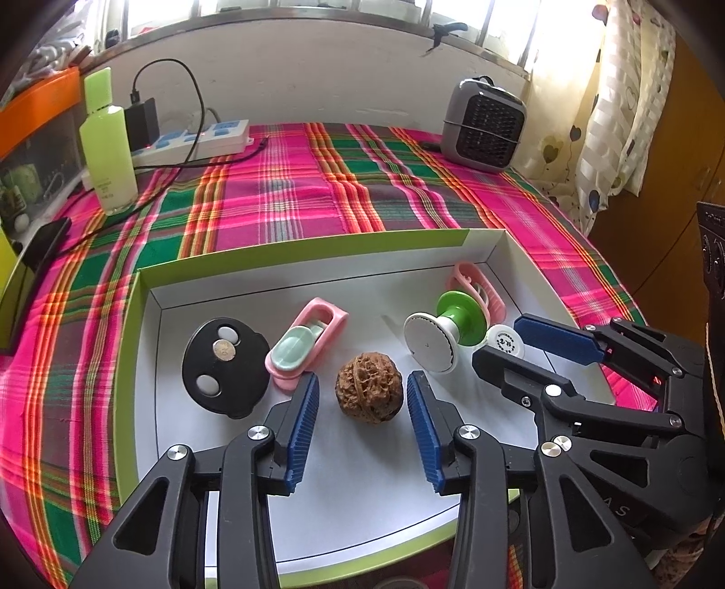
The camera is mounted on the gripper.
<question>Judging from the image, how far is the surface at 542,181 from the surface at 511,395? No need to be exact.</question>
<answer>The segment joining the surface at 542,181 and the surface at 511,395 has a length of 678 millimetres.</answer>
<question>Which is closer to the camera if you compare the surface at 229,196 and the surface at 542,181?</question>
<answer>Between the surface at 542,181 and the surface at 229,196, the nearer to the camera turns out to be the surface at 229,196.</answer>
<question>Could you work out the distance between the surface at 589,314 and the surface at 163,404? No need to be exact.</question>
<answer>Measured in 3D, the distance from the surface at 589,314 to the surface at 163,404 is 327 millimetres.</answer>
